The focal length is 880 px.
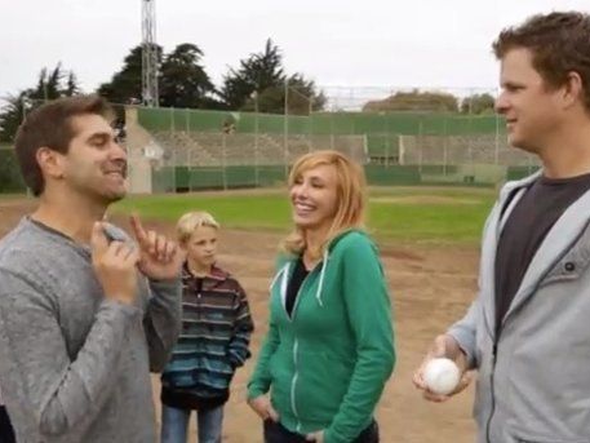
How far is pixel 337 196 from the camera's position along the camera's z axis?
3475mm

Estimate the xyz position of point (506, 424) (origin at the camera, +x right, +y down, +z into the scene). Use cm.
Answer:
(57, 55, 236)

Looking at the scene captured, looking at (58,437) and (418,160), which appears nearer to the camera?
(58,437)

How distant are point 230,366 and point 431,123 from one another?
3690 centimetres

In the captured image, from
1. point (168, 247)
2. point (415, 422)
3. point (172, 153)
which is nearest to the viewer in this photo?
point (168, 247)

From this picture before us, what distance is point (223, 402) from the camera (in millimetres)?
4666

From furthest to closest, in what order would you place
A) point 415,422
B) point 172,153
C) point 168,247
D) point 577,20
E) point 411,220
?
point 172,153
point 411,220
point 415,422
point 168,247
point 577,20

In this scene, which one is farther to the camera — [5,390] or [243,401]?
[243,401]

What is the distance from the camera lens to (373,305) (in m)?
3.24

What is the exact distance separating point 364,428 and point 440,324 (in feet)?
21.1

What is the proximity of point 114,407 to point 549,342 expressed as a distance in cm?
124

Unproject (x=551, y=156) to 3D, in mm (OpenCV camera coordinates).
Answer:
(699, -176, 2384)

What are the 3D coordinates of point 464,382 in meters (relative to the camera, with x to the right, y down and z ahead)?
(0.52, 0.49, 2.68)

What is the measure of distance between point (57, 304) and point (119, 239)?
1.01 feet

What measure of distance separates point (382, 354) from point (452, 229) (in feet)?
55.6

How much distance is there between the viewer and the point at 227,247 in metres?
15.8

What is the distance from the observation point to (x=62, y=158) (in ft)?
8.59

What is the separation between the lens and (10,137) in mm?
39557

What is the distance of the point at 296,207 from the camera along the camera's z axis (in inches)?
138

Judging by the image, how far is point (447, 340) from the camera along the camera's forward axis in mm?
2748

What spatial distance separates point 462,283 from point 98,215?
33.7 feet

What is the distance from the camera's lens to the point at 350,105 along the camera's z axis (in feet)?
141
